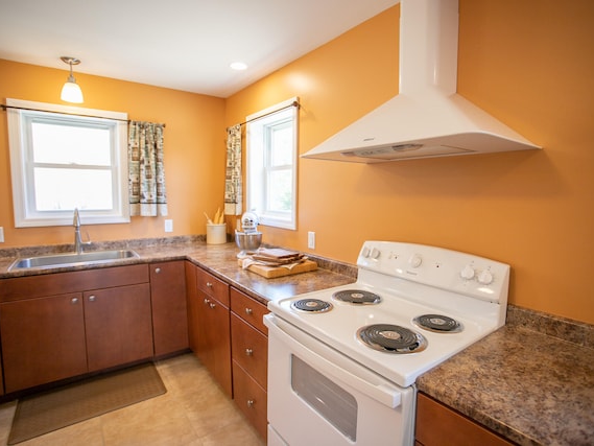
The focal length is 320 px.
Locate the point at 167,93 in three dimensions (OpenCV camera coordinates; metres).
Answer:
(-1.21, -1.21, 3.06)

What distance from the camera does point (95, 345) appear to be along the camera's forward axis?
2.38 metres

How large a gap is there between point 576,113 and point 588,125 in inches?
2.3

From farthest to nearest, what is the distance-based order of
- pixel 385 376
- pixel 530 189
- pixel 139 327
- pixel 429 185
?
pixel 139 327, pixel 429 185, pixel 530 189, pixel 385 376

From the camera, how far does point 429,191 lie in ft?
5.02

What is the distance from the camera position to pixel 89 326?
7.69ft

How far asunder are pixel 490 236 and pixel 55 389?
9.61 feet

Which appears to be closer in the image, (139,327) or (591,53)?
(591,53)

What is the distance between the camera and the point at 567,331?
1094mm

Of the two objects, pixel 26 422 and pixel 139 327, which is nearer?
pixel 26 422

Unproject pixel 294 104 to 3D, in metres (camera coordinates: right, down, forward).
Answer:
(-0.01, -0.85, 2.32)

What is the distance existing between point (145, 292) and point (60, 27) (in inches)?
71.1

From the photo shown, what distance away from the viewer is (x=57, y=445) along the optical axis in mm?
1816

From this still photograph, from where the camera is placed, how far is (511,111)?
1219 millimetres

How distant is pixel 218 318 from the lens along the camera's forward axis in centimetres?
212

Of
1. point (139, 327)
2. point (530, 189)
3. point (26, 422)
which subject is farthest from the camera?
point (139, 327)

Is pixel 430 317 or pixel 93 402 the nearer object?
pixel 430 317

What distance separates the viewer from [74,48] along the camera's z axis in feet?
7.32

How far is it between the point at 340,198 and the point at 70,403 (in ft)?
7.33

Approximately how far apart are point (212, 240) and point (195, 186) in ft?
1.93

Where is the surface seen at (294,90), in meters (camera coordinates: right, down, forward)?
(-0.01, -0.98, 2.37)

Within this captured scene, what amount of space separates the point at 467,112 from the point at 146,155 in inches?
105

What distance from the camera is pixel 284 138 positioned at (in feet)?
9.37
